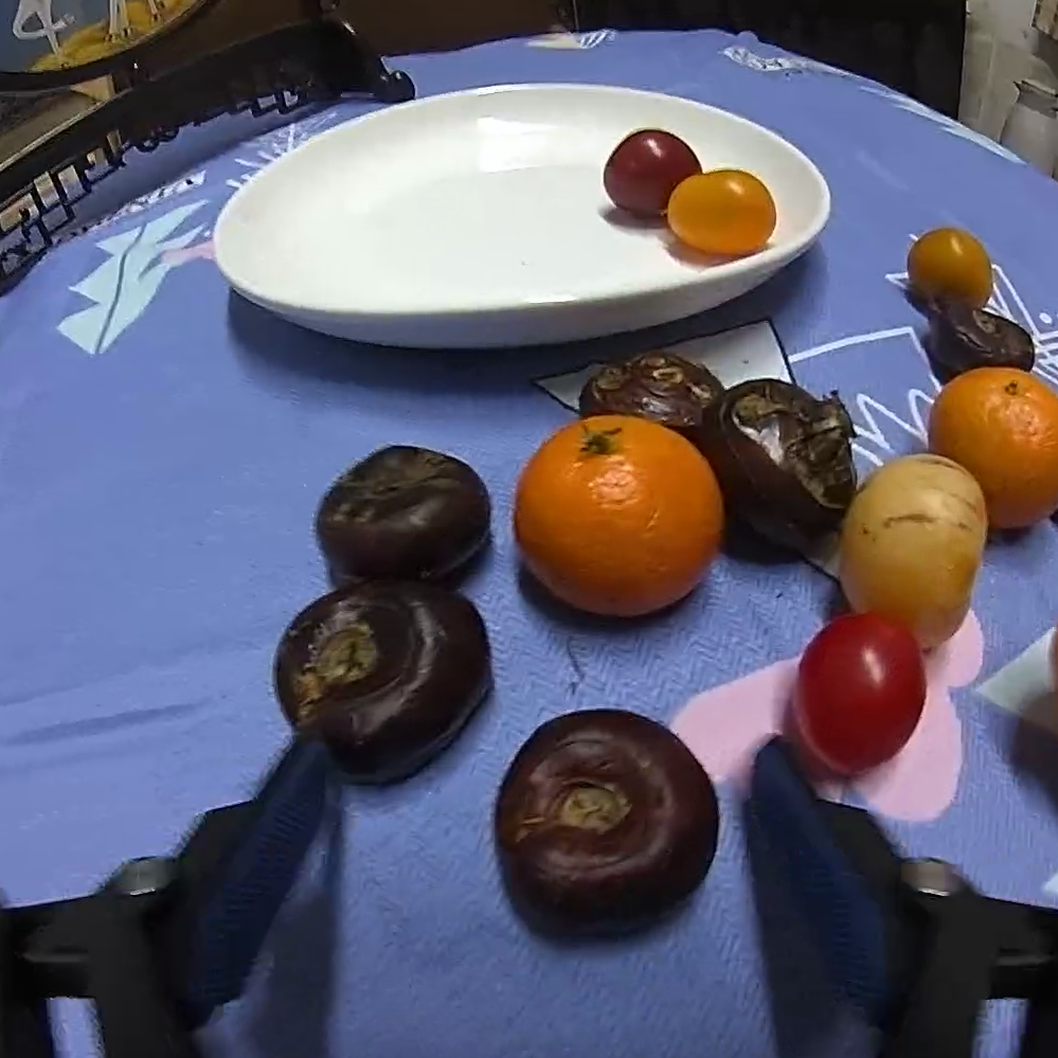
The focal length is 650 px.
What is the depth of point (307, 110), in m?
0.434
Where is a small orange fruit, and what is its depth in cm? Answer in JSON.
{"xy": [619, 505], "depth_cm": 12.4}
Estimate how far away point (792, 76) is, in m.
0.399
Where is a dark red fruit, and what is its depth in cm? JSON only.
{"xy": [648, 165], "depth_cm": 21.3}
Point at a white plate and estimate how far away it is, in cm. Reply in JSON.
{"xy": [460, 218], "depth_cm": 25.4}
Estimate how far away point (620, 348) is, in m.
0.201
